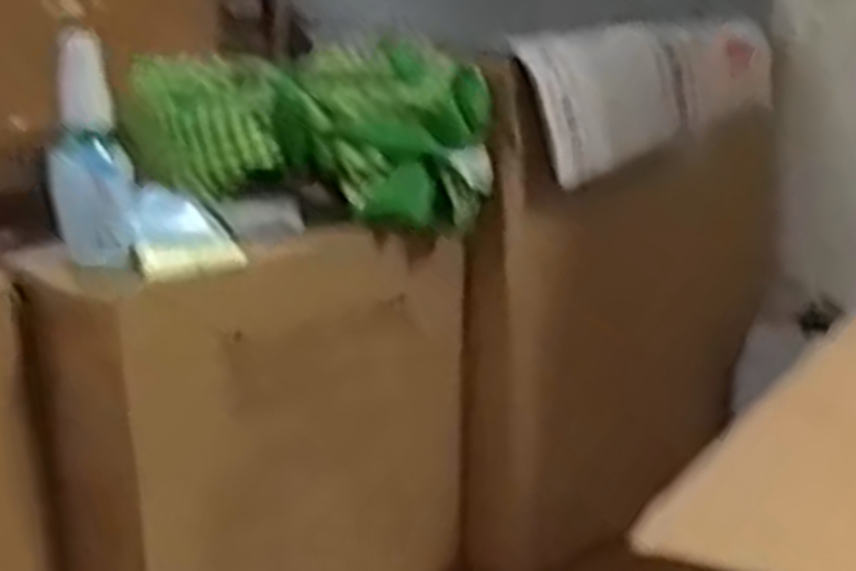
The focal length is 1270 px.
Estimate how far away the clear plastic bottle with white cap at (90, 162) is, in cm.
66.7
